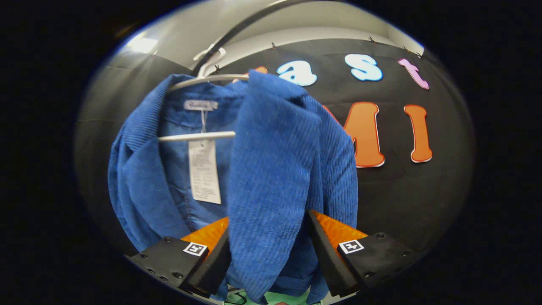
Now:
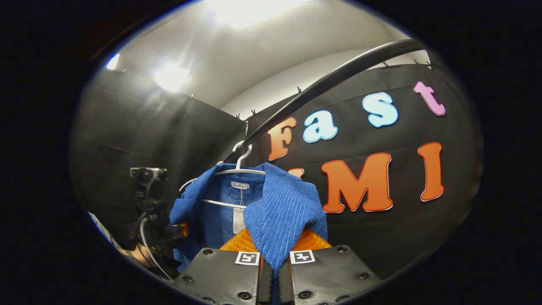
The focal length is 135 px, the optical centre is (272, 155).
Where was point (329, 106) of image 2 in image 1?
[307, 58]
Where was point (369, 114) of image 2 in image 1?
[352, 68]
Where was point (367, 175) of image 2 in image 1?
[354, 122]
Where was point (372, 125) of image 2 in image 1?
[356, 77]
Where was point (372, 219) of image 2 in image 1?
[363, 176]
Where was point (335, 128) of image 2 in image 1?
[314, 76]
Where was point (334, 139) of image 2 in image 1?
[312, 85]
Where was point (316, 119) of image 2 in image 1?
[291, 68]
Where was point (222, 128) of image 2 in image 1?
hidden
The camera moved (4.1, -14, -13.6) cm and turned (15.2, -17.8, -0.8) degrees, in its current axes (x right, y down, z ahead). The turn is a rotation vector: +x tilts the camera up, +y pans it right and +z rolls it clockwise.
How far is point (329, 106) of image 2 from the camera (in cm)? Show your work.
Same point in image 1: (307, 58)
Lens distortion: too large to triangulate
Depth ≈ 81.7 cm
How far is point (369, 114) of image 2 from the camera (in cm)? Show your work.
Same point in image 1: (352, 68)
Lens distortion: too large to triangulate
Depth ≈ 58.7 cm
